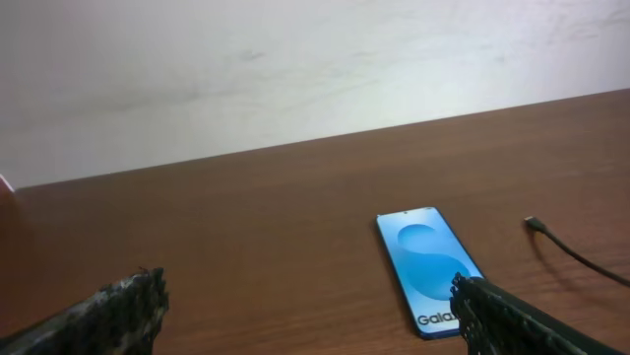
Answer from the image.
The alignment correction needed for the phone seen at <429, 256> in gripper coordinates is 11.4 centimeters right and 13.8 centimeters down.
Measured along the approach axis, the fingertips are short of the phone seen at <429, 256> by 18.0 centimeters.
